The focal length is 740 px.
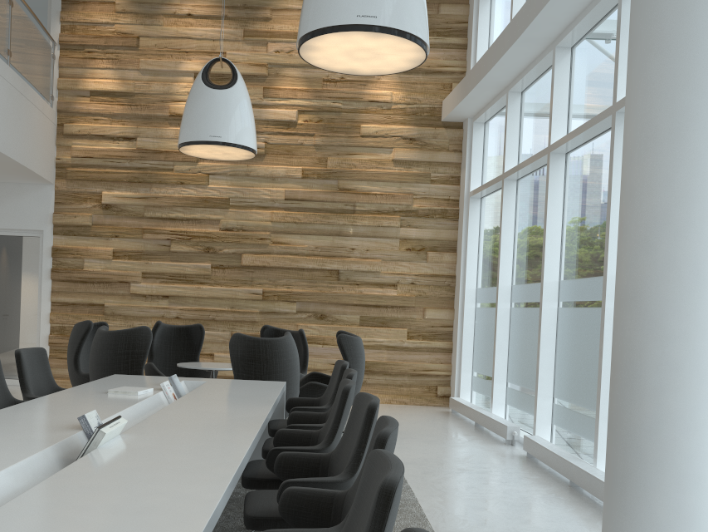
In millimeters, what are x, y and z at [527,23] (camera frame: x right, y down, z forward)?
(1732, -2406, 7624)

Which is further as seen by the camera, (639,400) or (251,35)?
(251,35)

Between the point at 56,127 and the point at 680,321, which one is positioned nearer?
the point at 680,321

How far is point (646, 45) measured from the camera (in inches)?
156

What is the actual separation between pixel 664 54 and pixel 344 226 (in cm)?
753

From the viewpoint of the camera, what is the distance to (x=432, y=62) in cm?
1133

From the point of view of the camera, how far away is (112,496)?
2.36m

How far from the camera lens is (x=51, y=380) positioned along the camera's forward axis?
237 inches

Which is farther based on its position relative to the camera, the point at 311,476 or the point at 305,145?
the point at 305,145

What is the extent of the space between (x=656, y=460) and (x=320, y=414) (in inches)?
95.6

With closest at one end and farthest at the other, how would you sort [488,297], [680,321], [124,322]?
[680,321]
[488,297]
[124,322]

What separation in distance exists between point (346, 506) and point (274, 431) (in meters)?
2.82

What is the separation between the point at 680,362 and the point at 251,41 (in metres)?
9.16

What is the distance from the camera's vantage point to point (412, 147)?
444 inches

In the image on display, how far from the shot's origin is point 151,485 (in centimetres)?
255

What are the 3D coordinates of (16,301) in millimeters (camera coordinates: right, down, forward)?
(-5216, 543, 11278)

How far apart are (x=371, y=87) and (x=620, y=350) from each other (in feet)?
26.6

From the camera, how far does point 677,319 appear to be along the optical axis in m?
3.72

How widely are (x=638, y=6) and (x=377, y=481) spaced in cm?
318

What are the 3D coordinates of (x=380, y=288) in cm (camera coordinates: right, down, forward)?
(40, 35, 1115)

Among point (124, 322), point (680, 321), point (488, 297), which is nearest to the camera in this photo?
point (680, 321)

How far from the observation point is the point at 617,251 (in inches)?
162

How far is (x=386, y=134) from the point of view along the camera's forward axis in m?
11.3
